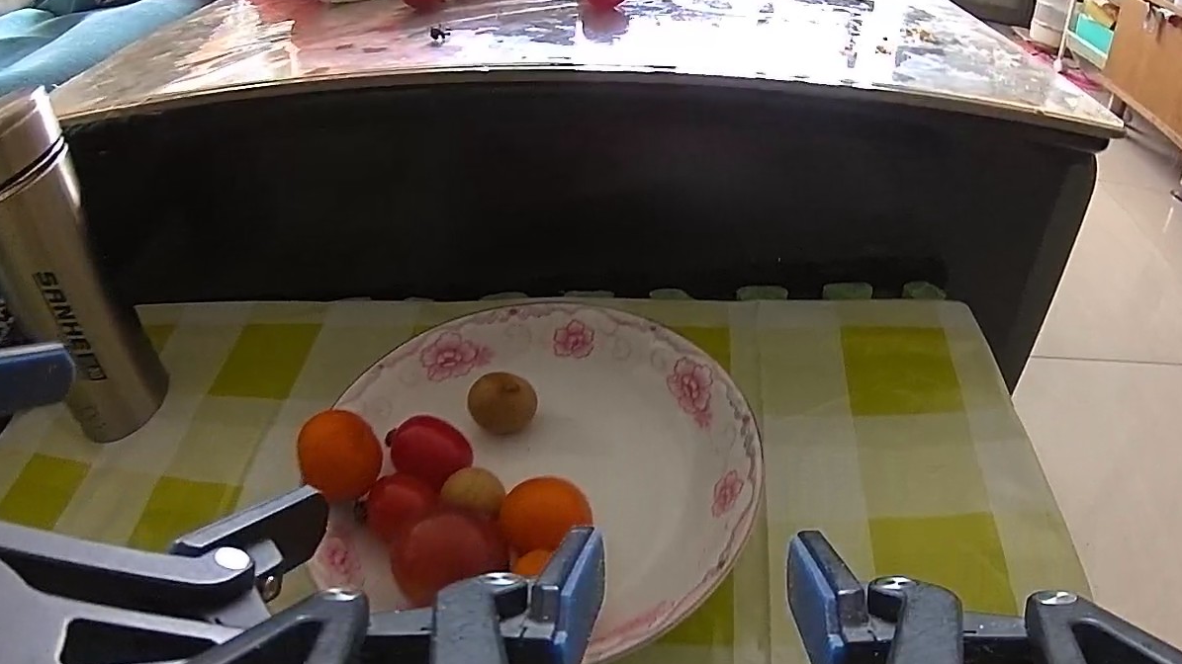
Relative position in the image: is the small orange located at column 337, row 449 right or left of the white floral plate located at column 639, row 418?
left

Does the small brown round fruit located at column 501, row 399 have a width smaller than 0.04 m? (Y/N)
Y

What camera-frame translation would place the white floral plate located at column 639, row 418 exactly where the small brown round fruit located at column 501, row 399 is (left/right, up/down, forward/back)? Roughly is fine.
0.06 m to the left, 0.01 m up, 0.01 m back

